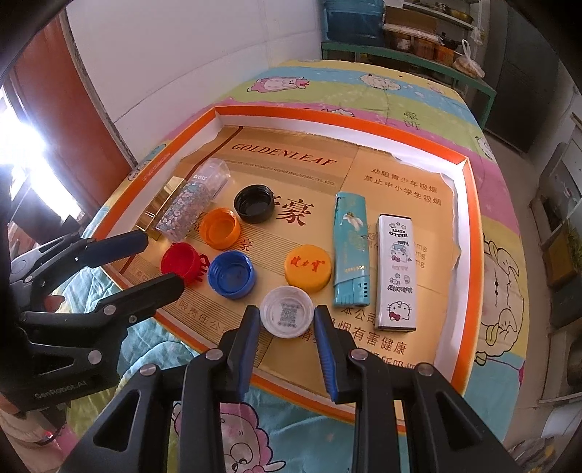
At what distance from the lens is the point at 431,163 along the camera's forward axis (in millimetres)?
175

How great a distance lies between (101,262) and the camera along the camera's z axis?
0.123 metres

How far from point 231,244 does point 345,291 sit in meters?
0.087

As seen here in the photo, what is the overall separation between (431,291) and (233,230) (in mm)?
144

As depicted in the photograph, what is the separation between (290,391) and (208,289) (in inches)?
3.60

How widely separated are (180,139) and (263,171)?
11.7 centimetres

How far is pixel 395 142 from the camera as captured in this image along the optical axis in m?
0.183

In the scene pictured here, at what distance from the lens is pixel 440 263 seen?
5.36 inches

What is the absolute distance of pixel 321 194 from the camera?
17.4 centimetres

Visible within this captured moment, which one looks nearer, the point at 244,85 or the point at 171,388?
the point at 171,388

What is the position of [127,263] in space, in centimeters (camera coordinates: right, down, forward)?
(-14.8, 0.8, 16.6)

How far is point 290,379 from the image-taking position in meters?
0.116

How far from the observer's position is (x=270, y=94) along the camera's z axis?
1.016 feet

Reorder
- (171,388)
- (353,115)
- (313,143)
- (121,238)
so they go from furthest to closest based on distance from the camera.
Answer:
(353,115)
(313,143)
(121,238)
(171,388)

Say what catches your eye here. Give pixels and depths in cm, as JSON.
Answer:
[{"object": "orange-rimmed tray", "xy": [469, 218], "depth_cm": 13.2}, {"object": "white cap", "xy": [287, 316], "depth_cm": 12.7}, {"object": "gold box", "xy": [159, 215], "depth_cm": 16.8}, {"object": "floral gloss box", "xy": [189, 205], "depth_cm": 16.4}]

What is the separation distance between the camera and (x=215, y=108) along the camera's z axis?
232 millimetres

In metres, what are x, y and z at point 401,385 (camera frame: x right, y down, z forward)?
(0.042, 0.049, 0.065)

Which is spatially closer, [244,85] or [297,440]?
[297,440]
